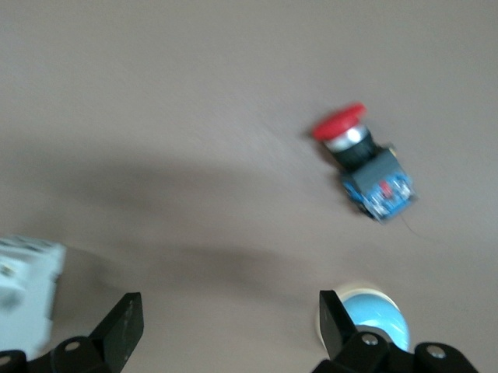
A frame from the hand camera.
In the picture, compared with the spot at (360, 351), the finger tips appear higher.
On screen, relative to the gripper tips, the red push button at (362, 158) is higher.
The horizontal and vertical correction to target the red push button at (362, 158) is 8.7 centimetres right and 7.4 centimetres up.
